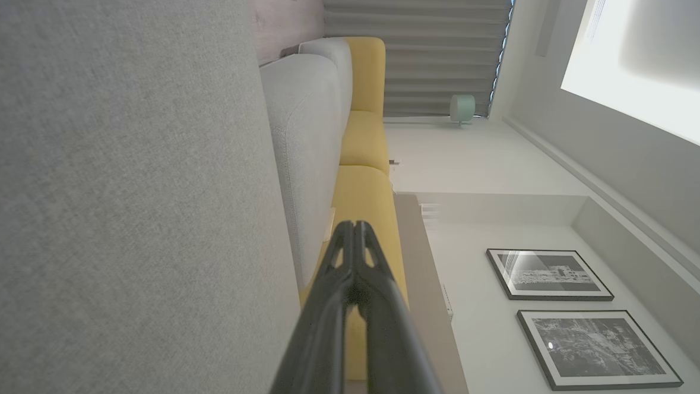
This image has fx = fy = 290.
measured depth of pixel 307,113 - 78.2 centimeters.
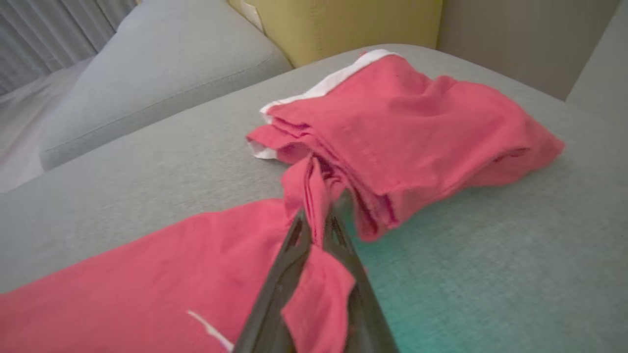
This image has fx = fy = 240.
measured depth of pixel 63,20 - 237.4 centimeters.
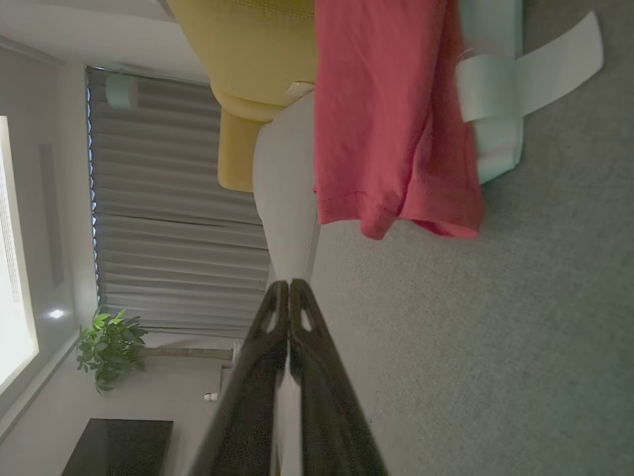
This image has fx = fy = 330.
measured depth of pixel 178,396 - 306.7 centimeters.
